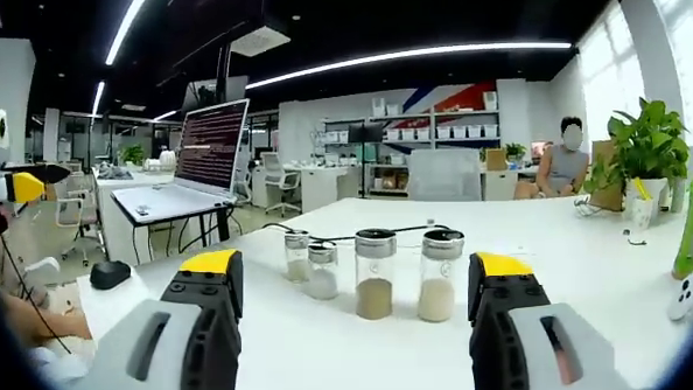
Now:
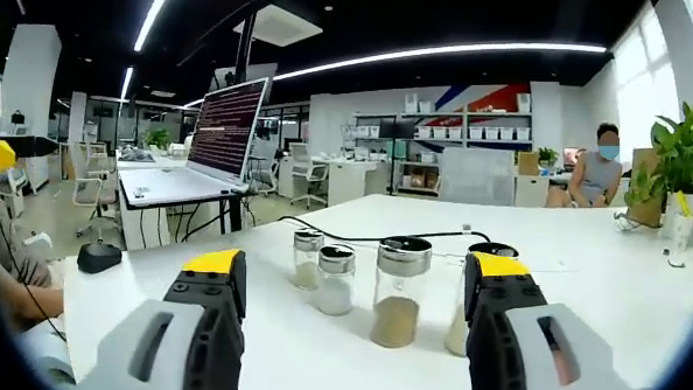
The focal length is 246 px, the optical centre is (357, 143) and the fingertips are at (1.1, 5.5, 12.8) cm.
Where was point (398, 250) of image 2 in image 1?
[369, 238]
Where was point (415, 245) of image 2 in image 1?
[383, 235]
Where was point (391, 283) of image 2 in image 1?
[368, 266]
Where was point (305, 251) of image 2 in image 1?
[294, 249]
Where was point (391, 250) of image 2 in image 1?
[364, 238]
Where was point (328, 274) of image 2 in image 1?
[316, 265]
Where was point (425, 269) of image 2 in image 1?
[392, 252]
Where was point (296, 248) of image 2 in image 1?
[287, 247]
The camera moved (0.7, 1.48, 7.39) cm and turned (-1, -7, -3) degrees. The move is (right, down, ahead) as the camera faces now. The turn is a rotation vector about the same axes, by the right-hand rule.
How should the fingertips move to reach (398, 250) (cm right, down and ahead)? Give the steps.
In image 1: (369, 238)
Lens distortion: too large to triangulate
Depth by eye ≈ 21.4 cm
Right of the camera ≈ 3.8 cm
Down from the camera ≈ 10.0 cm
From the fingertips = (right, down, depth) − fingertips = (3.8, 10.0, 21.4) − (1.1, 5.5, 12.8) = (2.7, 4.5, 8.6) cm
Is that point where the fingertips would close? no
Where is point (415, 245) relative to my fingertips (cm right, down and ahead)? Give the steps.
In image 1: (383, 235)
Lens distortion: too large to triangulate
Depth by eye ≈ 22.8 cm
Right of the camera ≈ 5.8 cm
Down from the camera ≈ 10.3 cm
From the fingertips = (right, down, depth) − fingertips = (5.8, 10.3, 22.8) − (1.1, 5.5, 12.8) = (4.7, 4.8, 10.0) cm
Is that point where the fingertips would close? no
